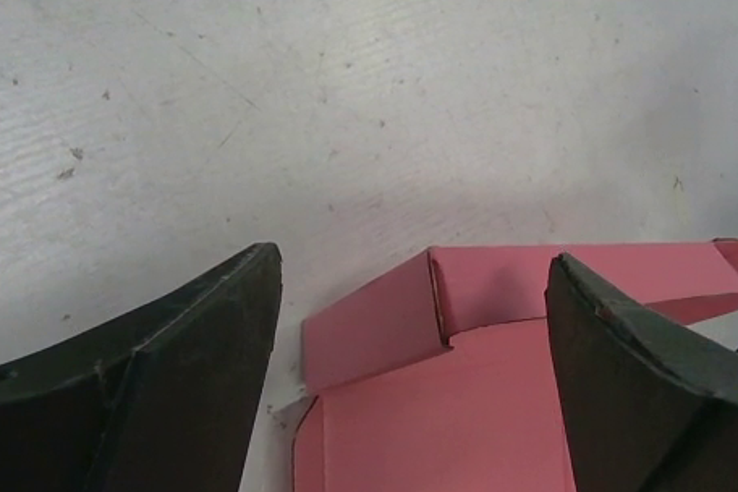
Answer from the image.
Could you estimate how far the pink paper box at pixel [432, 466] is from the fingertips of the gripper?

12.5 cm

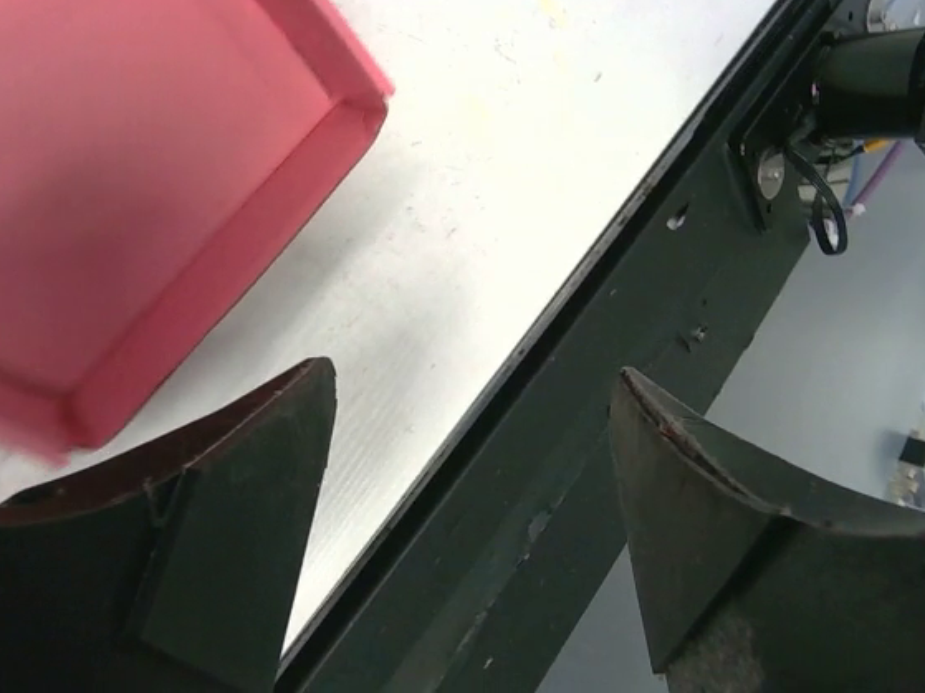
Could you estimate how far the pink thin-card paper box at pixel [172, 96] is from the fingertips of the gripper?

11.1 cm

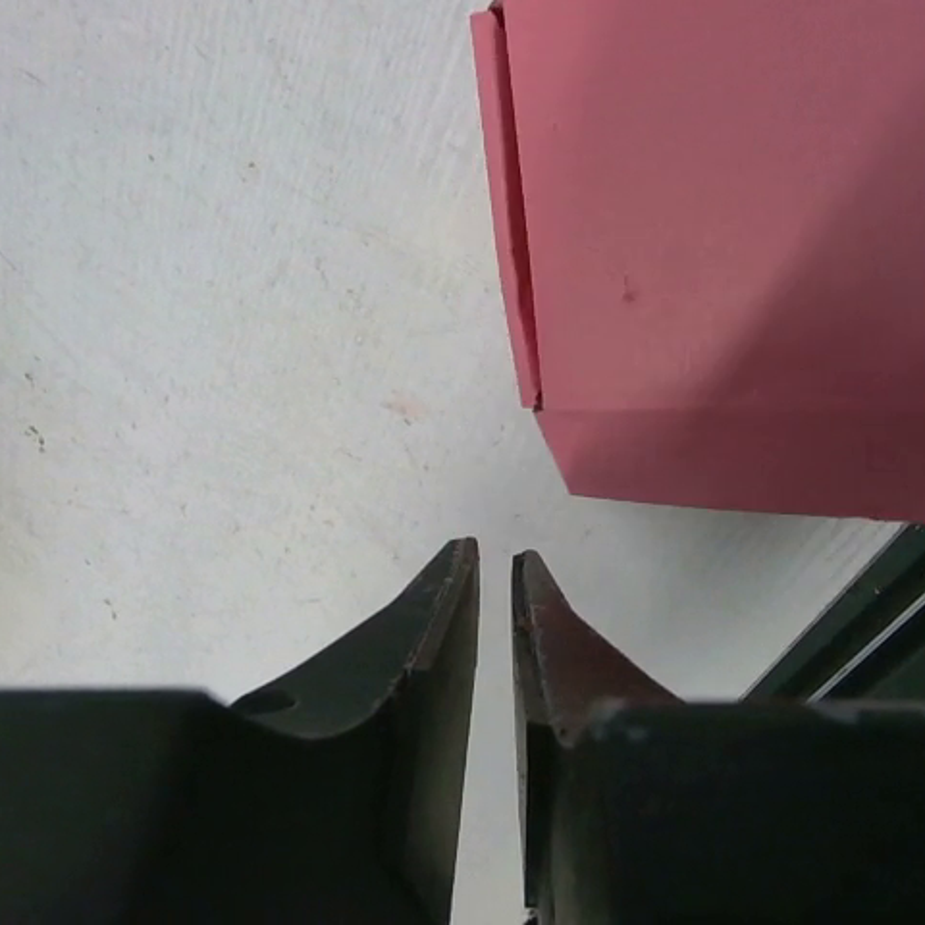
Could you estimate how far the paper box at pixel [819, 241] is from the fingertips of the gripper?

8.1 cm

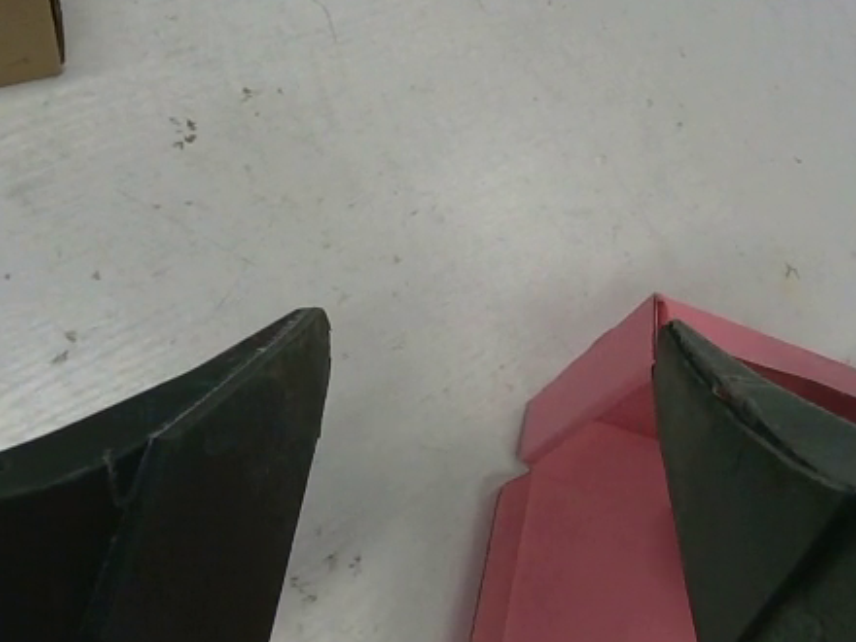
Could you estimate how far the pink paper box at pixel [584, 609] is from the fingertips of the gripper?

15.0 cm

